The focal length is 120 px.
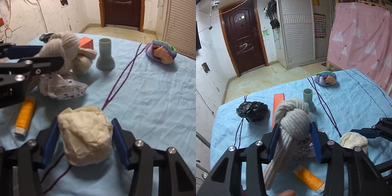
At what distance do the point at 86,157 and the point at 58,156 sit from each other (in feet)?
0.135

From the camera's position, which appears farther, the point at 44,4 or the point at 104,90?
the point at 44,4

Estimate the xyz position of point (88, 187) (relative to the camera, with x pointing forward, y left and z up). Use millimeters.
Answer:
(88, 6, -87)

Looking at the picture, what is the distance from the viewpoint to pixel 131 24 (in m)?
2.009

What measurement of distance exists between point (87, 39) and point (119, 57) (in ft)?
0.242

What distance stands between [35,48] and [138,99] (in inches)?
6.03

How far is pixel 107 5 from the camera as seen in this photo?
1.786 m

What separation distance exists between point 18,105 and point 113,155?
15.0cm

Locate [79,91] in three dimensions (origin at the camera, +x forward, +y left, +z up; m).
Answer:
(0.137, 0.022, 0.008)

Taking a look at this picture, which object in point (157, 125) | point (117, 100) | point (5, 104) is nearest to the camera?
point (5, 104)

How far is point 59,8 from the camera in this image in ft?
3.890

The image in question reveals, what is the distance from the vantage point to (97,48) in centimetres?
23.0

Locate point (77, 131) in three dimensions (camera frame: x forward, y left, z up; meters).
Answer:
(0.089, 0.016, -0.027)

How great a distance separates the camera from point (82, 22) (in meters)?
1.939

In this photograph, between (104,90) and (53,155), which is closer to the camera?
(53,155)

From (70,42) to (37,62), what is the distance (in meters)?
0.049

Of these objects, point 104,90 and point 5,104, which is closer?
point 5,104

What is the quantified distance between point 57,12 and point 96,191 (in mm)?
1722

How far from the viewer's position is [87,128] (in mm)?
91

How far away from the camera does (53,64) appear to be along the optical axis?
117mm

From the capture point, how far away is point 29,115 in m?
0.129

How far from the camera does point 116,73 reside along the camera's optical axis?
183 mm

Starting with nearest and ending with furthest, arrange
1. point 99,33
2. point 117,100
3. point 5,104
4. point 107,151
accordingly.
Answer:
point 5,104 → point 107,151 → point 117,100 → point 99,33
